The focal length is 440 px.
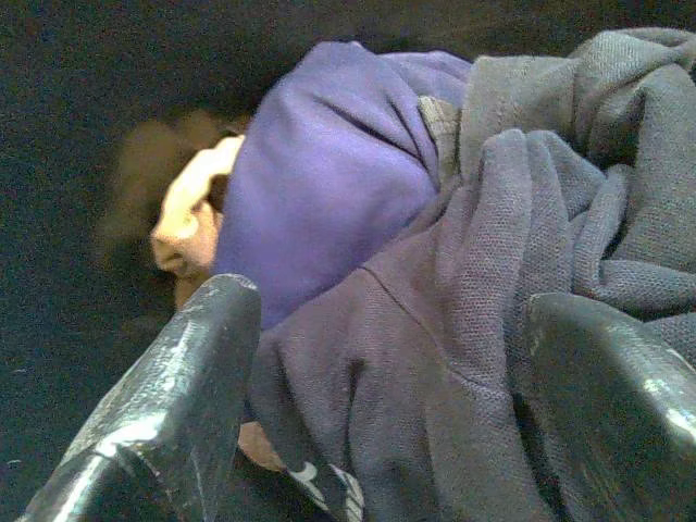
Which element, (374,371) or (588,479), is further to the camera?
(374,371)

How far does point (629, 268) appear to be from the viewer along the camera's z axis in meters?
0.114

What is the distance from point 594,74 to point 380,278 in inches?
3.80

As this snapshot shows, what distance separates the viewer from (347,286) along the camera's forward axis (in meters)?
0.165

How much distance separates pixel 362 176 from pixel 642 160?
0.313 feet

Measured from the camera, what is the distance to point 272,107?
19.6 centimetres

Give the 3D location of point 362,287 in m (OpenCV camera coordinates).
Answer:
(0.004, 0.010, 0.159)

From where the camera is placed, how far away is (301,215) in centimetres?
18.3

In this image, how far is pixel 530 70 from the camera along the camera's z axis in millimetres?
170

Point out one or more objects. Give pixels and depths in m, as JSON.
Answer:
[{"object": "grey-purple garment", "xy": [457, 327], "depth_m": 0.116}]

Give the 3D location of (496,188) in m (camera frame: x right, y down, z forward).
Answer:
(0.041, -0.020, 0.126)

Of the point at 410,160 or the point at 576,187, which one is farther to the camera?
the point at 410,160

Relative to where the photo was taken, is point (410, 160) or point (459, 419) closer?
point (459, 419)

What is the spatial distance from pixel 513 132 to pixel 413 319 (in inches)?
2.61

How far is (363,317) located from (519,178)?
6.6cm

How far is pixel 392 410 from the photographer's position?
0.466ft

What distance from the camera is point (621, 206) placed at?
4.98 inches

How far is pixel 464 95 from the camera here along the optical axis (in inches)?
7.18
